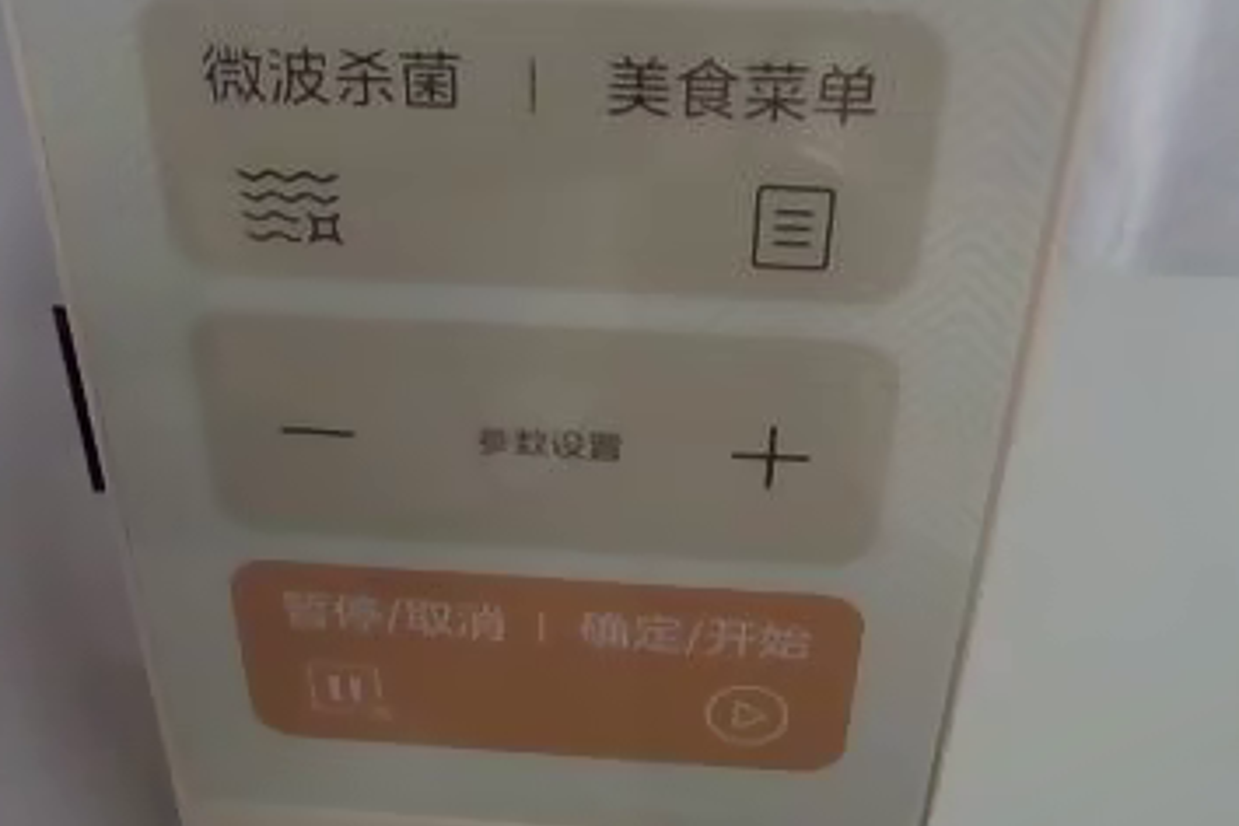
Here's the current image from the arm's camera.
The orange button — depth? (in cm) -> 13.1 cm.
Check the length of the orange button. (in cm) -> 5.9 cm.
